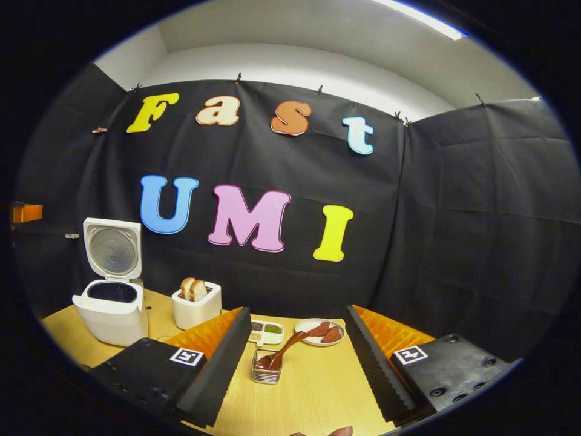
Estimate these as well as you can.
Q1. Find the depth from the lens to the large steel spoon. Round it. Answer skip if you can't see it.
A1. skip

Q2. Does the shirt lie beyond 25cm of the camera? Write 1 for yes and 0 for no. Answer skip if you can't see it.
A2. skip

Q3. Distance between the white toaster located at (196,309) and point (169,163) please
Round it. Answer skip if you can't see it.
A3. 75cm.

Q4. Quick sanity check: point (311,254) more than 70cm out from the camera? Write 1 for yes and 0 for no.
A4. 1

